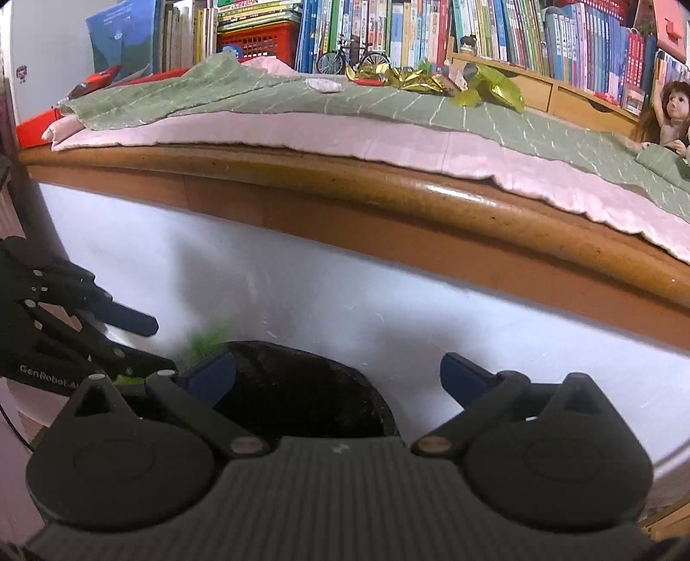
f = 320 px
**How far off is the spot at 184,181 from whoever took this picture? Reply in plain English.**
The distance between the camera and the spot at 184,181 comes out to 22.8 cm.

**Which object, the spot at 386,135 or the spot at 426,507, has more distance to the camera? Reply in plain English.**
Of the spot at 386,135 and the spot at 426,507, the one sitting further away is the spot at 386,135.

**What depth would a depth sensor at the camera report for the spot at 397,410? Reply in plain English.**
Judging by eye, the spot at 397,410 is 34.3 cm from the camera.

**Is the gap between the camera and the spot at 513,101 smaller than 80 cm? True or false?**
True

**I wonder if the spot at 218,384 is further away from the camera than the spot at 461,282. True or false?**
False

**How far are the spot at 386,135 and the spot at 218,384 from each other? Reply in plain English.**
From the spot at 386,135 to the spot at 218,384 it is 17.5 cm.

**Q: distance between the spot at 184,181 and the spot at 397,410? Reply in plain English.**
A straight line from the spot at 184,181 to the spot at 397,410 would be 32.1 cm long.

